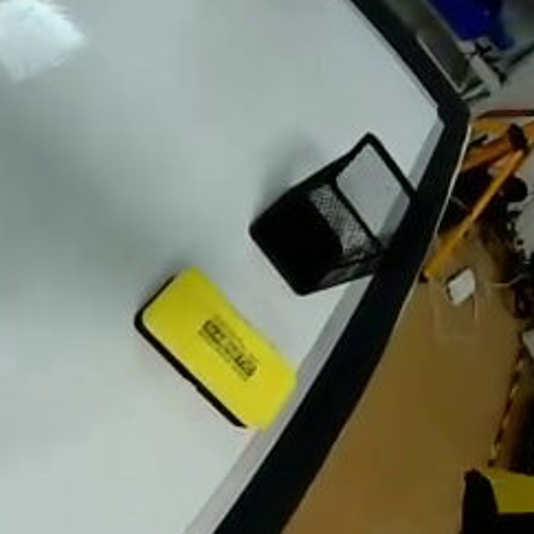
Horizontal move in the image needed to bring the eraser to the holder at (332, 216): right.
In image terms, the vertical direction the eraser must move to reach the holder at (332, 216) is up.
